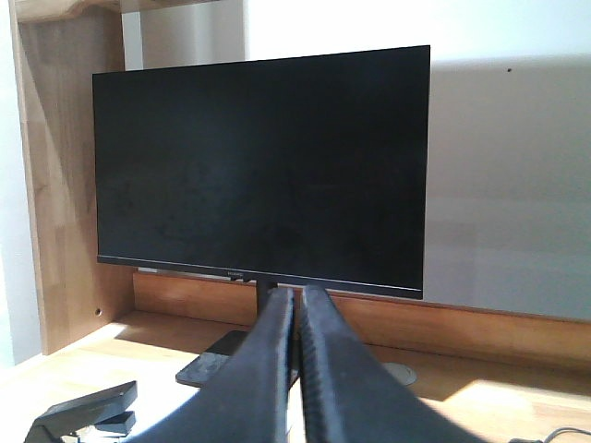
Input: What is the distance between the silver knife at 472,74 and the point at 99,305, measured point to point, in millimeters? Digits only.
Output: silver knife not found
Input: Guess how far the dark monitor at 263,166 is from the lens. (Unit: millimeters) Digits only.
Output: 661
